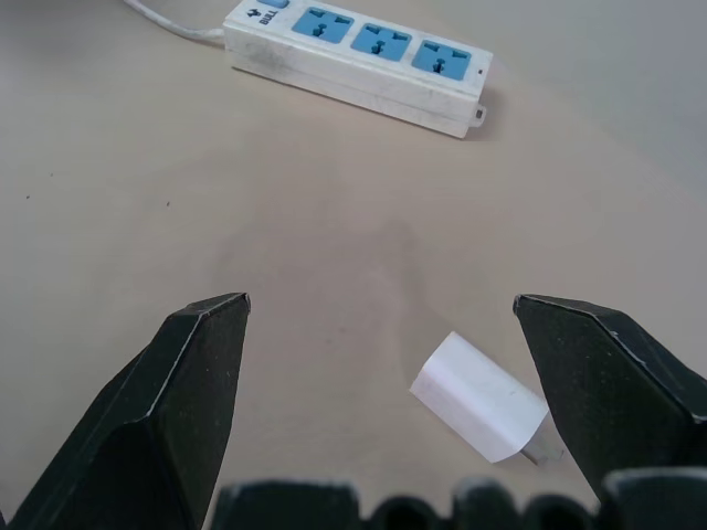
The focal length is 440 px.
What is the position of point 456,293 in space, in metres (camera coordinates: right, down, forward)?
(0.058, 0.015, 0.230)

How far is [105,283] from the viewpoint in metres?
0.211

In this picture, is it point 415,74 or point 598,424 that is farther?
point 415,74

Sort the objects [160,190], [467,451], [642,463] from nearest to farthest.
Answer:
1. [642,463]
2. [467,451]
3. [160,190]

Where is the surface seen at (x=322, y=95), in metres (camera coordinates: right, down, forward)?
(-0.018, -0.117, 0.301)

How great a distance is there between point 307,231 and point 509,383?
127 mm

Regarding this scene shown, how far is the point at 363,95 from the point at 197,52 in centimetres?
12.6

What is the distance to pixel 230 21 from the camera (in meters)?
0.279

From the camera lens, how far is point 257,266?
224mm

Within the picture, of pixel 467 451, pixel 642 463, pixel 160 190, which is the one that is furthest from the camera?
pixel 160 190

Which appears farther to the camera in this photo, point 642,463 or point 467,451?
point 467,451

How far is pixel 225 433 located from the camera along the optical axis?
8.3 centimetres

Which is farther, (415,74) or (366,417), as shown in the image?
(415,74)

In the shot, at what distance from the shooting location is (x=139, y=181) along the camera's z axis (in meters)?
0.244

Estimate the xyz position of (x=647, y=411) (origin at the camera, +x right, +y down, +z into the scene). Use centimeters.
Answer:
(4.4, 2.2, 6.3)

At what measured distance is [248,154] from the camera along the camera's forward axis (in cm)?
26.4

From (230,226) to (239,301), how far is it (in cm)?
14.5

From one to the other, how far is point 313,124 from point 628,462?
0.258m

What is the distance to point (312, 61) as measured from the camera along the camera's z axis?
0.921 ft

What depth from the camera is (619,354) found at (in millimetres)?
68

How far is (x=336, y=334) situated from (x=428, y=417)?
5.6 cm

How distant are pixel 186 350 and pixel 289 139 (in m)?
0.226

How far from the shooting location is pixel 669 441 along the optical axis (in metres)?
0.060
